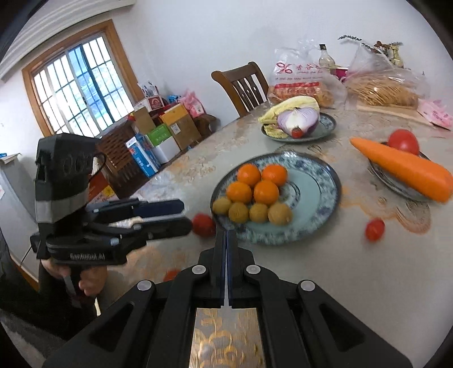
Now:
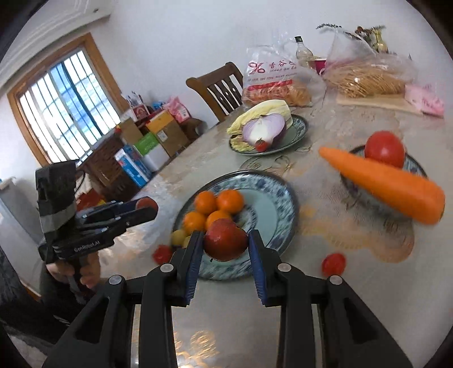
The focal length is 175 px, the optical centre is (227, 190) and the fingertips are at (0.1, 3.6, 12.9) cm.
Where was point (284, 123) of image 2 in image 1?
[317, 116]
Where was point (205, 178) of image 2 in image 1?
[238, 159]
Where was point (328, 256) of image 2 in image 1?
[370, 223]
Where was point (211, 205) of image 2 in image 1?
[256, 176]
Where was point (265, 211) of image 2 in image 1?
[308, 186]
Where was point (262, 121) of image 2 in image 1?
[296, 112]
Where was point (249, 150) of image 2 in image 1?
[283, 137]
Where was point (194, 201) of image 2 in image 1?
[231, 176]
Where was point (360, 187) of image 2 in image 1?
[386, 172]
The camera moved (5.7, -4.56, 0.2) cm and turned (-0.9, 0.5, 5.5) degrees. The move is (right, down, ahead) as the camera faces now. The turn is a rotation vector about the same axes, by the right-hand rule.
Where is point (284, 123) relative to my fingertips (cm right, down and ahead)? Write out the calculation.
Match in image 1: (317, 116)
Lens distortion: too large to triangulate
Estimated depth ≈ 28.1 cm
Right of the camera ≈ 10.2 cm
Down from the camera ≈ -11.8 cm
Offset = (right, down, depth) − fingertips = (10.2, -11.8, 28.1) − (0.1, 3.6, 12.9) = (10.1, -15.4, 15.2) cm
Between the fingers? no
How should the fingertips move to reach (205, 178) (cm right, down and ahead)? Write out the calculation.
Match in image 1: (238, 159)
Lens distortion: small
With the camera's turn undone = (238, 159) rotated by (0.9, -0.5, -5.5) degrees = (233, 155)
Parallax in x = 233 − 205 = 28 px
Pixels from centre = 233 − 227 = 6 px
Depth = (focal length × move right − pixels from centre × move ahead) / parallax = (175 × 5.7 − 6 × 0.2) / 28 = (997.5 − 1.2) / 28 = 996.3 / 28 = 35.6 cm
Right of the camera = (x − centre x) × depth / focal length = (205 − 227) × 35.6 / 175 = -4.5 cm
Down from the camera = (y − centre y) × depth / focal length = (178 − 190) × 35.6 / 175 = -2.4 cm
Offset = (right, down, depth) − fingertips = (-4.5, -2.4, 35.6) − (0.1, 3.6, 12.9) = (-4.6, -6.0, 22.7) cm
Between the fingers? no
